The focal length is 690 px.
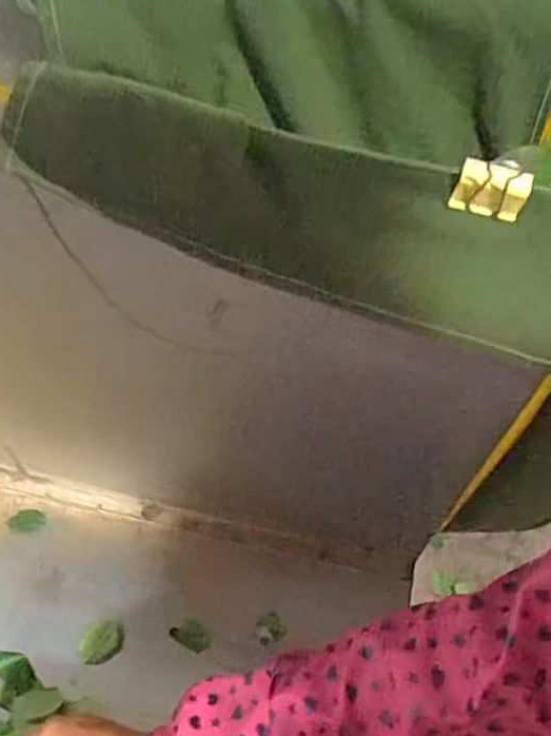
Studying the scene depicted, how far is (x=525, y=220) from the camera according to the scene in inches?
14.78

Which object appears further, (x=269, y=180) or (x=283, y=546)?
(x=283, y=546)

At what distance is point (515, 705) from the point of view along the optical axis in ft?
1.171

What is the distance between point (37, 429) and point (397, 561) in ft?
1.185

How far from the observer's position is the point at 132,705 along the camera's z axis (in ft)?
1.795

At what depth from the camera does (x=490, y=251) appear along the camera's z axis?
0.389 meters

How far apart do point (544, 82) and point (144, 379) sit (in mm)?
381

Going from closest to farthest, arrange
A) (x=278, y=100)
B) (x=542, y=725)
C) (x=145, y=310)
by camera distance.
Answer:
(x=542, y=725), (x=145, y=310), (x=278, y=100)

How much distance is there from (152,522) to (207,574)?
0.242ft

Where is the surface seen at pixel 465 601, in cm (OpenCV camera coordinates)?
(10.5, 13.2, 38.8)

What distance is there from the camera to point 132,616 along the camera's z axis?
60.8 cm

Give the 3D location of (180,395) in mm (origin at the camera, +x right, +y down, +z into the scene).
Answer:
(-85, 27, 610)

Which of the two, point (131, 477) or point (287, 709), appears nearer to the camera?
point (287, 709)

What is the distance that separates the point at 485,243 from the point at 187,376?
28.8 cm

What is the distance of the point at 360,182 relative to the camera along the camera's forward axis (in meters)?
0.378

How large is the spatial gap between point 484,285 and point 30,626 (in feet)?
1.555

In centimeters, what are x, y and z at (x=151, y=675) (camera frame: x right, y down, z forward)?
(-10.9, 27.2, 57.0)

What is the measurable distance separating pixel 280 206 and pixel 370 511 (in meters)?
0.350

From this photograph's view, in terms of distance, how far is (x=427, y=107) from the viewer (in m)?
0.612

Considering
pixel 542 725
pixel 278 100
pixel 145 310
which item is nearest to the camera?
pixel 542 725

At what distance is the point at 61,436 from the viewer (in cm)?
62.4

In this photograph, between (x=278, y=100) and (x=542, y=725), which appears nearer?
(x=542, y=725)

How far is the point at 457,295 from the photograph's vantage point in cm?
40.5
